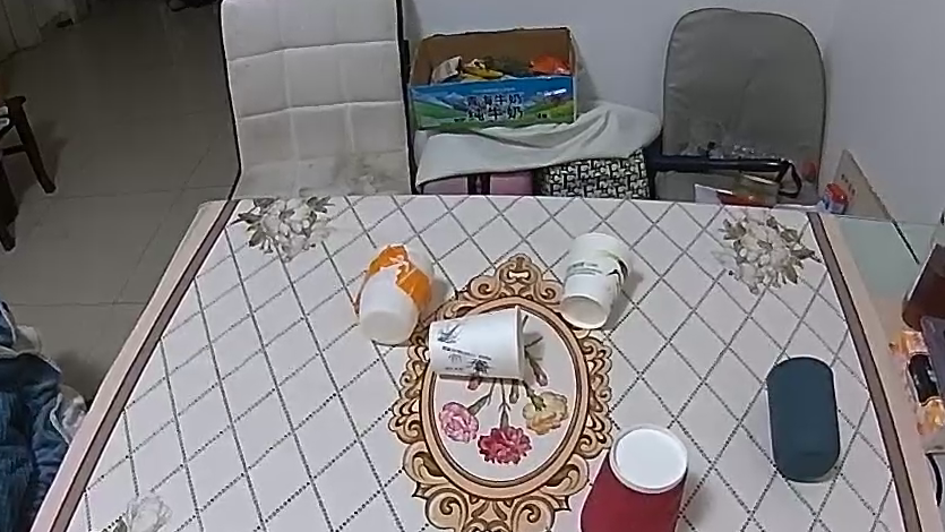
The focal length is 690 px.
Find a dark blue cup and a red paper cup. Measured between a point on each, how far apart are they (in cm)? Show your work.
Dark blue cup: pixel (800, 417), depth ≈ 59.5 cm
Red paper cup: pixel (635, 512), depth ≈ 51.4 cm
Offset across the image ≈ 19.5 cm
Depth offset = 59.5 - 51.4 = 8.1 cm
Straight-line distance = √(offset across the image² + depth offset²) = √(19.5² + 8.1²) = 21.1 cm
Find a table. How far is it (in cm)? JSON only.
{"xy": [292, 515], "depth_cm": 60.9}
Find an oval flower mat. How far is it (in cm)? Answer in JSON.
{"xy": [503, 420], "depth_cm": 67.8}
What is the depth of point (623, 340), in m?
0.742
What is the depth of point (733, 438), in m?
0.646
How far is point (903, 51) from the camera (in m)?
1.025
